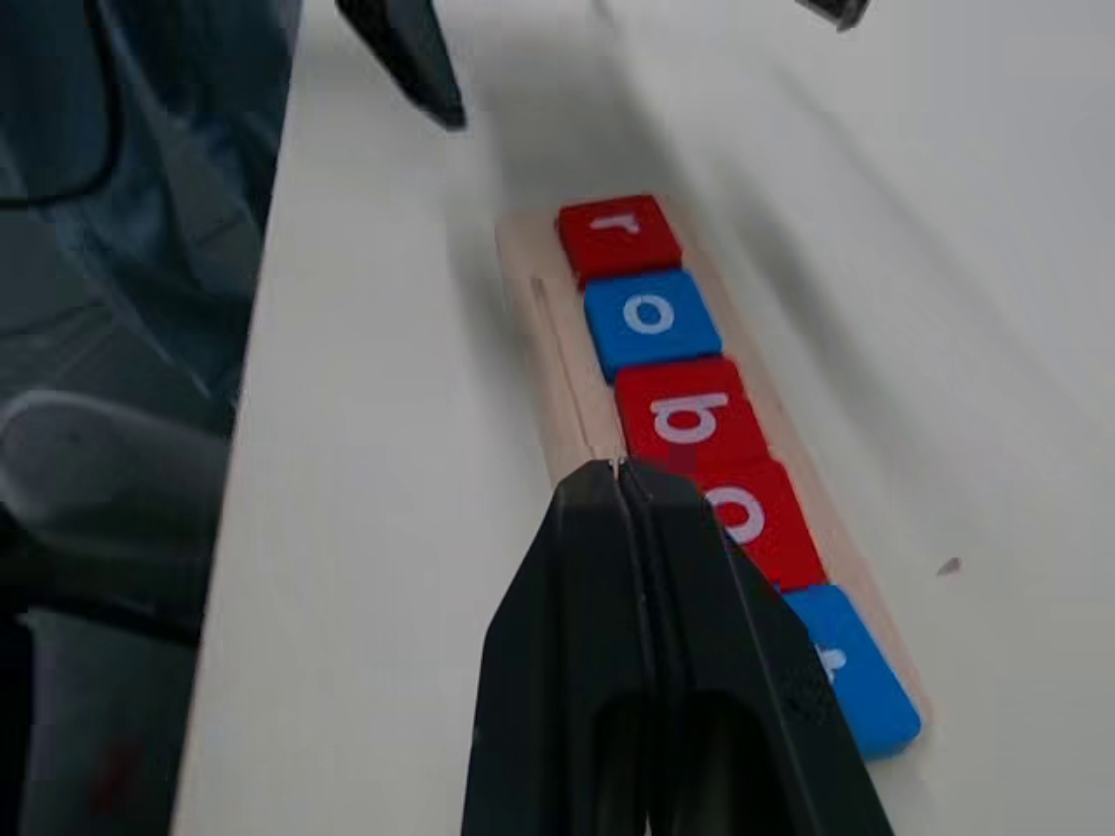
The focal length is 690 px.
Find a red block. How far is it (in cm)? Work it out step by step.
Pixel: (621, 235)
Edge pixels: (565, 249), (667, 226)
Size in pixels = √((667 − 565)² + (249 − 226)²) = 105 px
True size ≈ 3.2 cm
Depth = focal length × true size ÷ size in pixels = 690 × 3.2 ÷ 105 = 21.0 cm
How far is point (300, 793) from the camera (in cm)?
13.2
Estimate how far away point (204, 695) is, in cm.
14.2
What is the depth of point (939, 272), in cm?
20.7
